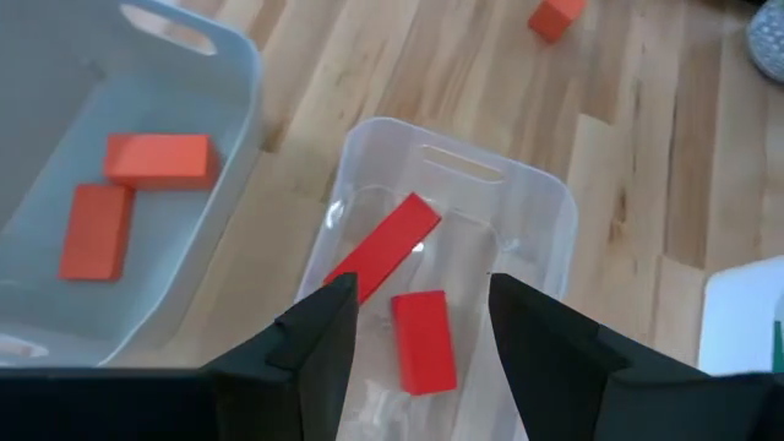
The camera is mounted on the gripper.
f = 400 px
range to the short deep red block from gripper tips - 14.8 cm
the long deep red bar offset from the fingertips along pointing direction - 15.0 cm
the long deep red bar sideways correction - Left: 2.0 cm
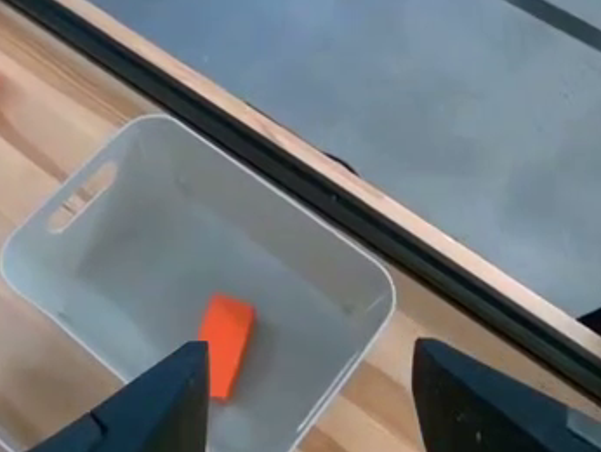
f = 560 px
range to the tray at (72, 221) from gripper tips - 28.3 cm
